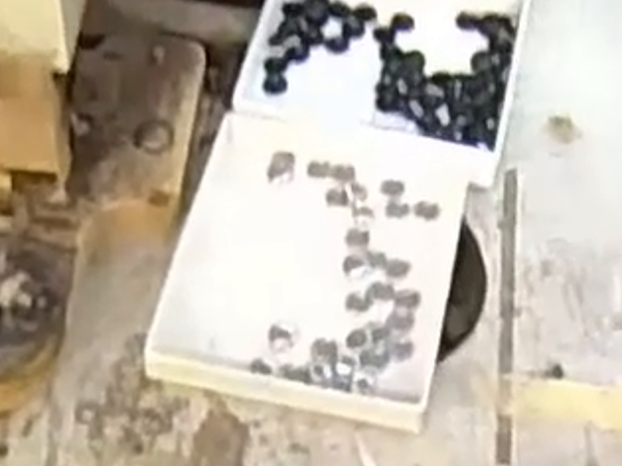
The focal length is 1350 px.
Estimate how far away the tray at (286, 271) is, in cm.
62.1
